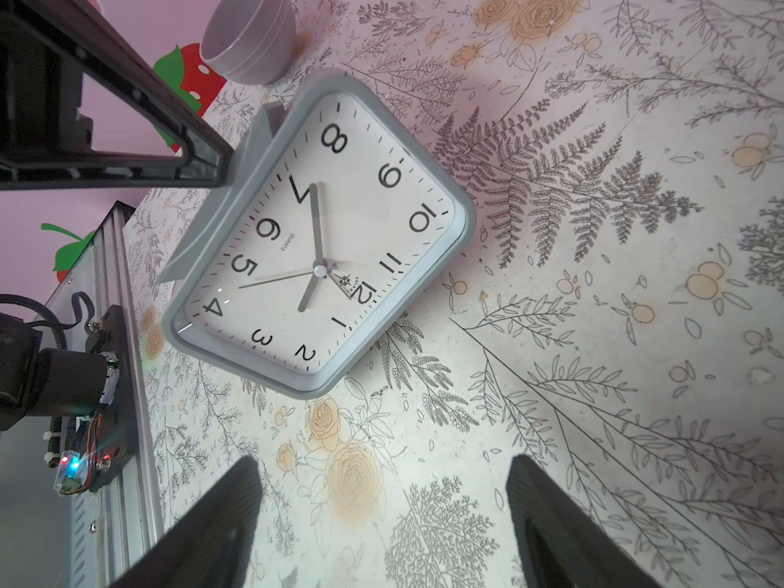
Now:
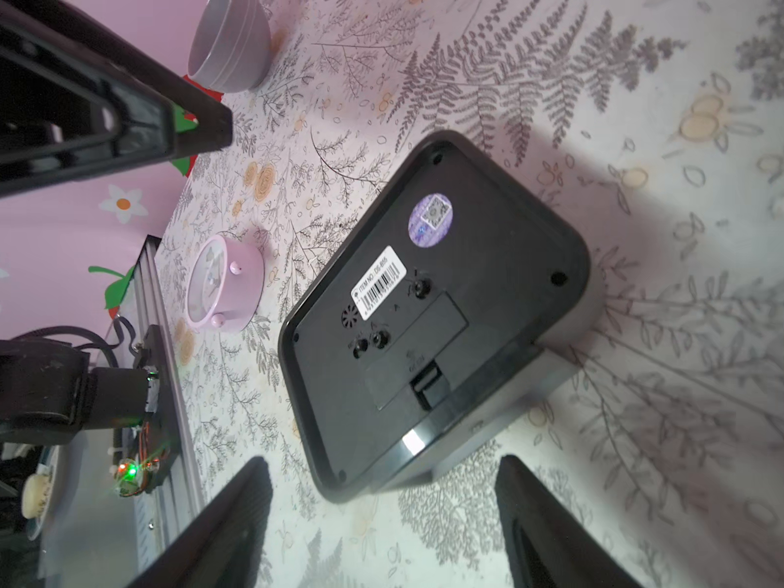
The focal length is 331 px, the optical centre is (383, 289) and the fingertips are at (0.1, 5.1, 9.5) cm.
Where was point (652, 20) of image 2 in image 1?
[676, 175]
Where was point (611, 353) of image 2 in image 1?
[603, 464]
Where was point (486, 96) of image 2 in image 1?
[517, 188]
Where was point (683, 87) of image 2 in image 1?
[694, 247]
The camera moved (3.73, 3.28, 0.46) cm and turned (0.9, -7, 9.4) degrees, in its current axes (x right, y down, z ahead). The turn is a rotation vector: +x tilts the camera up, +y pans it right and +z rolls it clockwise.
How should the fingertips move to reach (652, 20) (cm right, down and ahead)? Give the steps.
Match in image 1: (676, 175)
Lens distortion: small, but non-square pixels can throw off triangulation
Depth by eye: about 13.9 cm
Right of the camera: about 11.3 cm
Down from the camera: about -10.6 cm
Offset = (right, down, depth) - fingertips = (11.3, -10.6, 13.9) - (0.1, 5.1, 9.5) = (11.2, -15.7, 4.4) cm
If I closed now, would that point be between the fingertips? no
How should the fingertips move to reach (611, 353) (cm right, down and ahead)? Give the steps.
Match in image 1: (603, 464)
Lens distortion: small, but non-square pixels can throw off triangulation
Depth by eye: about 12.6 cm
Right of the camera = (x - centre x) * depth / focal length = (611 - 383) * 12.6 / 331 = 8.7 cm
Down from the camera = (y - centre y) * depth / focal length = (353 - 289) * 12.6 / 331 = 2.4 cm
Offset = (right, down, depth) - fingertips = (8.7, 2.4, 12.6) - (0.1, 5.1, 9.5) = (8.6, -2.7, 3.1) cm
If I closed now, would that point be between the fingertips? no
